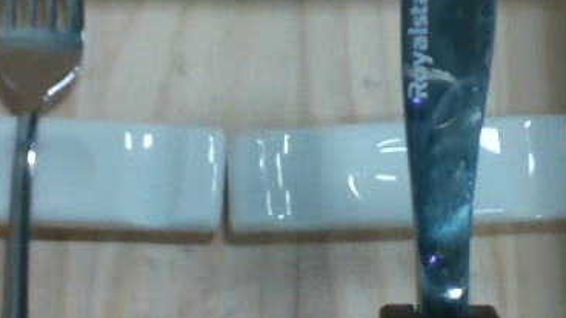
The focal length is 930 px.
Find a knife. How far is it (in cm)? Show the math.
Position in the image: (445, 53)
Endpoints: (403, 76), (488, 76)
Size in the image = 488 - 403 = 85 px
Physical size ≈ 1.6 cm
Depth = focal length × physical size / size in the image = 930 × 1.6 / 85 = 17.5 cm
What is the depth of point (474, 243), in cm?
29.1
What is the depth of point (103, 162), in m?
0.287
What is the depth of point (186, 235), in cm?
29.1
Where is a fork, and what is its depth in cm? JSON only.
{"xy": [31, 129], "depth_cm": 28.8}
